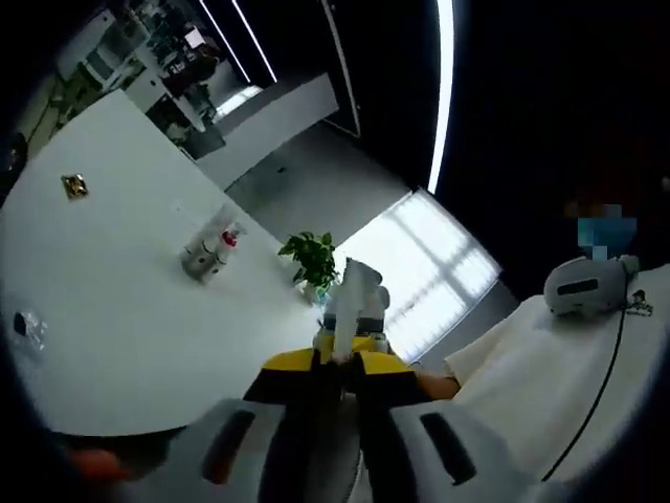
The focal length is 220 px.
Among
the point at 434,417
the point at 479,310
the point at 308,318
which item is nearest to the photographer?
the point at 434,417

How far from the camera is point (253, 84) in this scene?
13.563ft

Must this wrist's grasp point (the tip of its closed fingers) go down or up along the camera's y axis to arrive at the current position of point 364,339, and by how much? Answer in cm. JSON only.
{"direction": "down", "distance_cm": 2.0}

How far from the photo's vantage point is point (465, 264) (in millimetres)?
2505

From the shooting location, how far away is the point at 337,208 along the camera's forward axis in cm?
311.2

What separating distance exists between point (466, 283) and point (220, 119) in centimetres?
413.3

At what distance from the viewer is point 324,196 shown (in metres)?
3.210

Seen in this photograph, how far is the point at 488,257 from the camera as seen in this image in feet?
8.034

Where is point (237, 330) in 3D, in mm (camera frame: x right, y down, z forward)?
(-250, 194, 479)

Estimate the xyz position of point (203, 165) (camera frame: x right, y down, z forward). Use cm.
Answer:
(-180.9, -115.8, 239.6)

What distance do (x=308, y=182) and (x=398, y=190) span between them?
138.7 cm

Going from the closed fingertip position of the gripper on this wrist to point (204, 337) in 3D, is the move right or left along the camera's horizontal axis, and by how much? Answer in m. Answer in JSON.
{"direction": "left", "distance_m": 0.261}

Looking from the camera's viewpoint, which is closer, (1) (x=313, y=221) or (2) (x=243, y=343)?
(2) (x=243, y=343)

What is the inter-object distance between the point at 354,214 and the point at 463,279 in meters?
1.707

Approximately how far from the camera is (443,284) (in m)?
2.493

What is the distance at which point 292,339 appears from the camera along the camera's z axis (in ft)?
2.459

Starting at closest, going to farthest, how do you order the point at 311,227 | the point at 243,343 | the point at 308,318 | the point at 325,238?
1. the point at 243,343
2. the point at 308,318
3. the point at 325,238
4. the point at 311,227

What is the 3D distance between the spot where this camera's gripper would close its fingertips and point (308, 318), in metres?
1.052

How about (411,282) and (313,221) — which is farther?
(313,221)

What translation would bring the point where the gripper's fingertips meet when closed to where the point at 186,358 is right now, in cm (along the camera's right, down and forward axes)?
(-25.0, 12.8, 14.7)

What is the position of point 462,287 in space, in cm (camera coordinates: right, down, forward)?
(153.4, 44.7, 242.1)

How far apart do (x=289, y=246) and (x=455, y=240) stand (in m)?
2.252

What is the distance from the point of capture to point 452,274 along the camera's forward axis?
2509mm

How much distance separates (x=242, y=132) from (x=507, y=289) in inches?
158.80

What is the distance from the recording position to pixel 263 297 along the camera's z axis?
79.2 centimetres

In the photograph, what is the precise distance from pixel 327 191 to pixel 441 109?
207.2 cm

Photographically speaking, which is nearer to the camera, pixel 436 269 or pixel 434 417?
pixel 434 417
